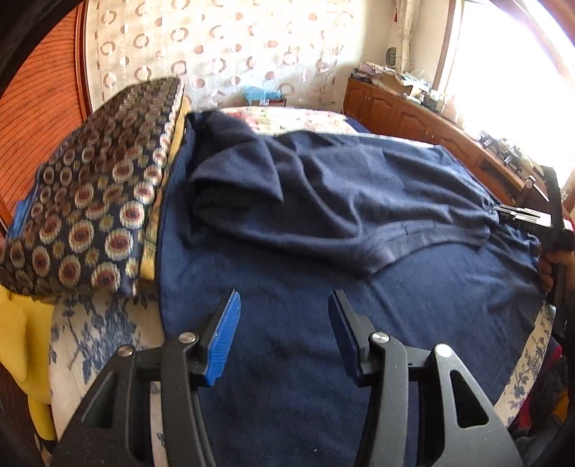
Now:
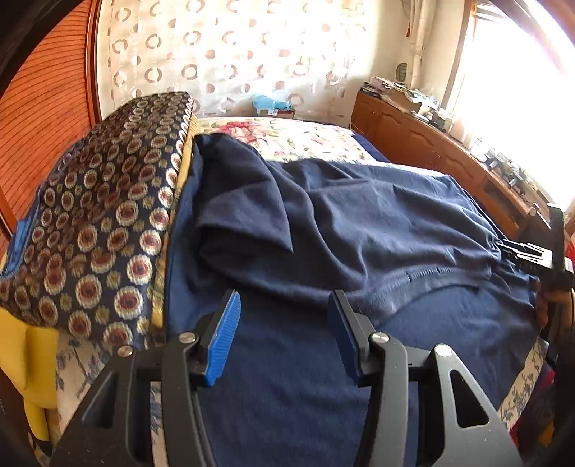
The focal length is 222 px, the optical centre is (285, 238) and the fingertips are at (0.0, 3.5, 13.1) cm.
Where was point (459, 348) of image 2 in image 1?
[465, 303]
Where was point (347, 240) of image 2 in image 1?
[339, 194]
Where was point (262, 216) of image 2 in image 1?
[252, 169]
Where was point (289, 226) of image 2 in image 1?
[279, 179]
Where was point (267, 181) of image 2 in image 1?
[256, 141]
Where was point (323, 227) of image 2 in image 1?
[314, 182]
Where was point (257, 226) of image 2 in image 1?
[247, 177]
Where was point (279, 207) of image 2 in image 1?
[268, 162]
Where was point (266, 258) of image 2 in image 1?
[257, 210]
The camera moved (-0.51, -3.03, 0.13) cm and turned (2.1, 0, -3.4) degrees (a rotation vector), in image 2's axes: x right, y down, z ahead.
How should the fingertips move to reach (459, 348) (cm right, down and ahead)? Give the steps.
Match in image 1: (465, 303)
Lens distortion: too large to triangulate
Depth ≈ 13.8 cm
Right of the camera ≈ 16.0 cm
Down from the camera ≈ 10.1 cm
Offset = (right, down, depth) − fingertips = (16.0, 10.1, 13.8) − (0.0, 3.5, 13.1) = (16.0, 6.6, 0.7) cm
If I closed now, would that point be between the fingertips? no
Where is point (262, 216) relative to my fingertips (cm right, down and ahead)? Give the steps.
Match in image 1: (252, 169)
Lens distortion: small
Without the rotation = (252, 169) rotated by (-2.1, 0, 3.4) degrees = (256, 176)
Disparity in y = 176 − 216 = -40 px
Pixels from centre = 176 − 238 = -62 px
Depth = (focal length × move down − pixels from centre × move ahead) ÷ disparity = (222 × (-3.03) − (-62) × 0.13) ÷ (-40) = (-672.66 − (-8.06)) ÷ (-40) = -664.6 ÷ (-40) = 16.6 cm
Right of the camera = (x − centre x) × depth ÷ focal length = (262 − 285) × 16.6 ÷ 222 = -1.7 cm
Down from the camera = (y − centre y) × depth ÷ focal length = (216 − 238) × 16.6 ÷ 222 = -1.6 cm
Offset = (right, down, depth) − fingertips = (-1.7, -1.6, 16.6) − (0.0, 3.5, 13.1) = (-1.7, -5.1, 3.5) cm
If I closed now, would that point be between the fingertips? no
